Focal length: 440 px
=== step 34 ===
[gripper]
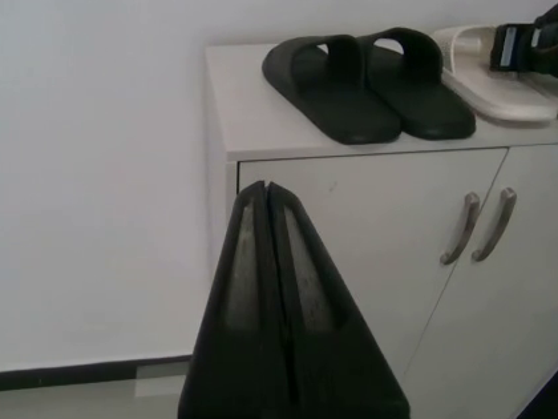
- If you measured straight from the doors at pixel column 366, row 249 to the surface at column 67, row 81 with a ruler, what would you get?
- 397 millimetres
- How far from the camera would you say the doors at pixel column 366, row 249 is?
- 405 millimetres
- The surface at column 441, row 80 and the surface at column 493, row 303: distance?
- 260 millimetres
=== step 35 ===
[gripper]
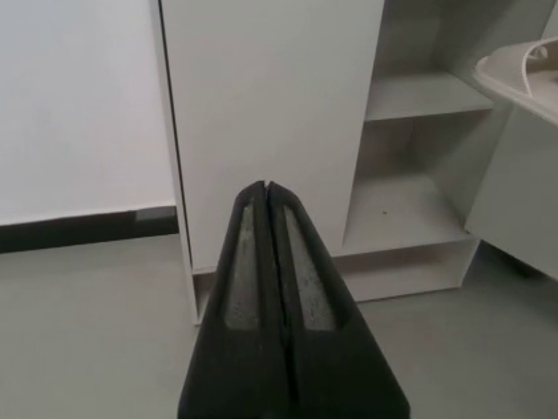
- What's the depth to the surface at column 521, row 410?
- 631 millimetres
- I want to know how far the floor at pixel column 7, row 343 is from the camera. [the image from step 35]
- 632 millimetres
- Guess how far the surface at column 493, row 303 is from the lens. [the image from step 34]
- 513 millimetres
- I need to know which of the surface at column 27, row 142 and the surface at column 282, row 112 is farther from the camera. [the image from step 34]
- The surface at column 27, row 142
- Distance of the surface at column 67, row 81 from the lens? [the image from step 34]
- 503 millimetres
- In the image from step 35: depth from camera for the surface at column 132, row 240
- 797 millimetres
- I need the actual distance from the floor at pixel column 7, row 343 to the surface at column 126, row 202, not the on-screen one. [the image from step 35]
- 298 millimetres
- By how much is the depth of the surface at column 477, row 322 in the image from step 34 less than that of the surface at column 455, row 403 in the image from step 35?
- 99 millimetres
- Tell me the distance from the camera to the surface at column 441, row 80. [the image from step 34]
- 416 millimetres
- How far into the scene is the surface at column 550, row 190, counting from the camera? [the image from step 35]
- 591 millimetres
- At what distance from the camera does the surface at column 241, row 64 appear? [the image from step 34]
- 456 millimetres
